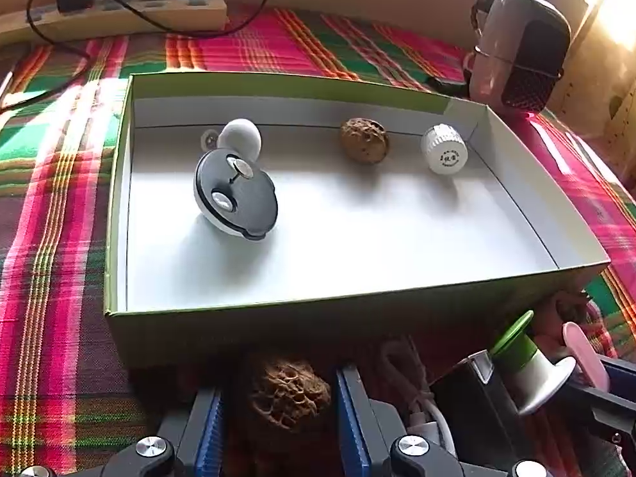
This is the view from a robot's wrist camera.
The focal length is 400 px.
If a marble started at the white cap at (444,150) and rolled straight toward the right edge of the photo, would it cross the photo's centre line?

no

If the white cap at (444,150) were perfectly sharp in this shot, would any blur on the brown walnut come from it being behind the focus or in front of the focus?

in front of the focus

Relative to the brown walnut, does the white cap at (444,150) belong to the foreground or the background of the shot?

the background

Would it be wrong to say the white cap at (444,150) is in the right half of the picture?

no

